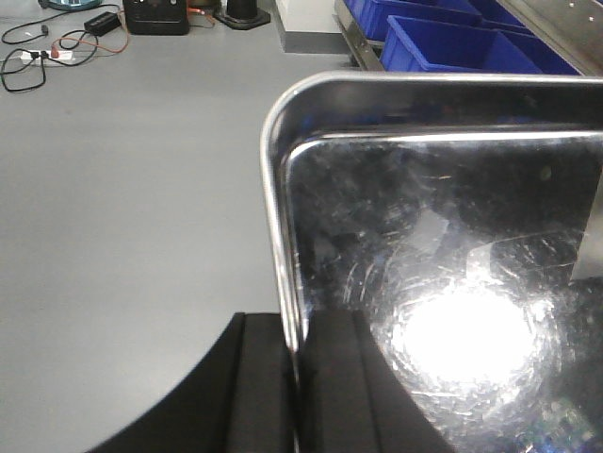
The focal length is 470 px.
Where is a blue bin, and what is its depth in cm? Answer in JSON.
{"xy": [445, 49], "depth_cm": 189.1}
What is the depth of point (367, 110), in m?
0.201
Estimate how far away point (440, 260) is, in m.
0.191
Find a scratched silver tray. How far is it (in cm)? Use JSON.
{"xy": [434, 202], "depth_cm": 19.7}
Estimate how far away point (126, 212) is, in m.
1.543
